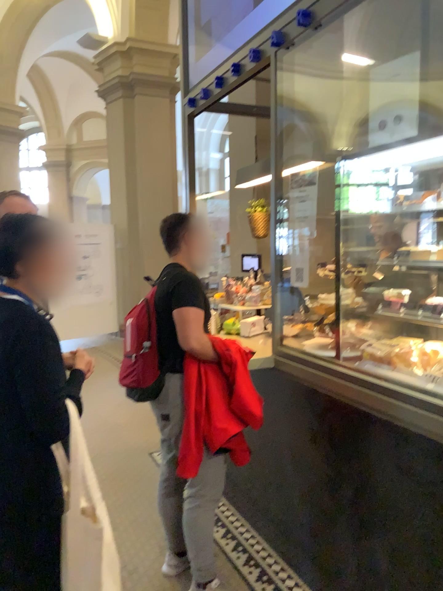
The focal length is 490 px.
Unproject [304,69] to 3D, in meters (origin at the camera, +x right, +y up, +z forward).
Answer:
(0.67, 1.82, 3.99)

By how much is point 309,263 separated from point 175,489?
4.00 feet

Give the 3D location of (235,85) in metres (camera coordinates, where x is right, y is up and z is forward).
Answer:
(0.07, 1.14, 2.70)

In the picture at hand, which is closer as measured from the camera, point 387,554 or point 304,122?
point 387,554

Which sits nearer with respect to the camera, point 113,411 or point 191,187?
point 191,187

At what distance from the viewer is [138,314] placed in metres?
2.14

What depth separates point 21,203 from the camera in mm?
1765

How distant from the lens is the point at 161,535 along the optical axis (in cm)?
257

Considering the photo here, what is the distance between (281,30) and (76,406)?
1.86 meters

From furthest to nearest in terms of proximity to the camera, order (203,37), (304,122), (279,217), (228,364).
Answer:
(304,122) → (203,37) → (279,217) → (228,364)

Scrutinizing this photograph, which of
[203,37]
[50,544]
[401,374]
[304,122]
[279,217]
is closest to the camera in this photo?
[50,544]

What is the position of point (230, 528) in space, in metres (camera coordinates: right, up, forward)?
(0.04, -1.27, 2.66)

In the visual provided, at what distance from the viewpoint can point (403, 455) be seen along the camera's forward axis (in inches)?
63.4

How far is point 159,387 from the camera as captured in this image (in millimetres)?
2150

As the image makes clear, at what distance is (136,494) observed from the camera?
3.04 metres

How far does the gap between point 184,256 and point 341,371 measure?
88 centimetres

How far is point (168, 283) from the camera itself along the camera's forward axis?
2.08m

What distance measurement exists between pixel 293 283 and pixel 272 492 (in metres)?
1.04

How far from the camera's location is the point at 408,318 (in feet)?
8.33

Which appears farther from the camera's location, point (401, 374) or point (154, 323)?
point (154, 323)

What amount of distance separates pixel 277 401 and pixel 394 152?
1.23m

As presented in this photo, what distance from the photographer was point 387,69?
1.83 metres

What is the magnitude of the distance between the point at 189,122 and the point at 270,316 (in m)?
1.52
